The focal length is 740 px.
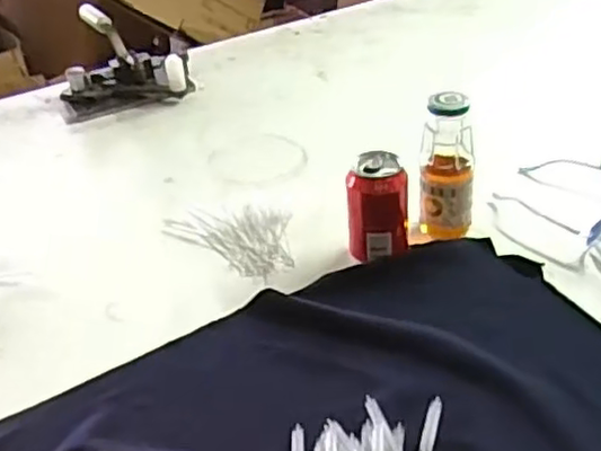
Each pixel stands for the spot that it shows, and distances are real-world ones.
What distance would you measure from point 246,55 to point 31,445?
81.9 centimetres

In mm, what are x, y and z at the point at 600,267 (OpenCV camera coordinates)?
(311, 44, 766)

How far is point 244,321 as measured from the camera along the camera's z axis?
73.0cm

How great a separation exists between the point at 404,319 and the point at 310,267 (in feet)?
0.412

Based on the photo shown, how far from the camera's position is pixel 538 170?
91.9 centimetres

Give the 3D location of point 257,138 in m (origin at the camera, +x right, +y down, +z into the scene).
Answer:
(-0.060, -0.123, 1.043)

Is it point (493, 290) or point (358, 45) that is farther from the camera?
point (358, 45)

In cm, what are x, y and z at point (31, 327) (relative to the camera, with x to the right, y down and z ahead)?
(-27.3, 10.4, 75.6)

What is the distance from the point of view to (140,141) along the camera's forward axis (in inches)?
42.54

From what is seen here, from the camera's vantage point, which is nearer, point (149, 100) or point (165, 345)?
point (165, 345)

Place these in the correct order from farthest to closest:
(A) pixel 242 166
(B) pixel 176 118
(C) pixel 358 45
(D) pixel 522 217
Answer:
(C) pixel 358 45 → (B) pixel 176 118 → (A) pixel 242 166 → (D) pixel 522 217

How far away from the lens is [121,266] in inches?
32.09

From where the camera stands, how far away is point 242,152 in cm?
101.6

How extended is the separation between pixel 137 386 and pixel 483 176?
1.632 ft

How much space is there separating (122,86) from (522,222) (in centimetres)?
66.6

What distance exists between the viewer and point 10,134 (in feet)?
3.632

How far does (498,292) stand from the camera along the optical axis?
0.744m

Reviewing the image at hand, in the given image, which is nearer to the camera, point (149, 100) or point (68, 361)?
point (68, 361)

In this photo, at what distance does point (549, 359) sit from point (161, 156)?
1.968 feet

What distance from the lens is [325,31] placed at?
1.359 m

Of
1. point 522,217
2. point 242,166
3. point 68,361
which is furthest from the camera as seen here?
point 242,166

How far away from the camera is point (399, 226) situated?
767 mm

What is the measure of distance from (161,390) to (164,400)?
0.014 m
